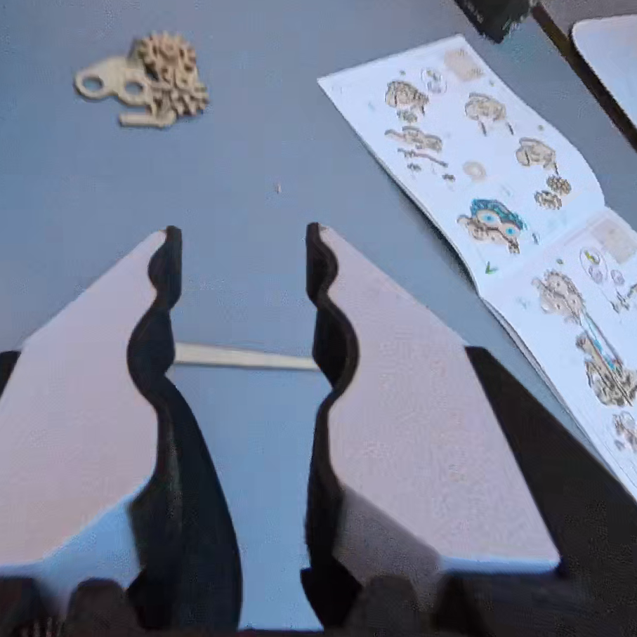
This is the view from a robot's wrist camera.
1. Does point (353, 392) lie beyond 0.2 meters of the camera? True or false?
False
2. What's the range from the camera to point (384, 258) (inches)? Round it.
12 inches
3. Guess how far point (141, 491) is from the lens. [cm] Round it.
7 centimeters
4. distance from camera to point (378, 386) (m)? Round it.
0.09 meters
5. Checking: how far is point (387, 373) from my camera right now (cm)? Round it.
9 centimeters
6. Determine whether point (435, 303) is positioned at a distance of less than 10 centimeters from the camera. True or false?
False
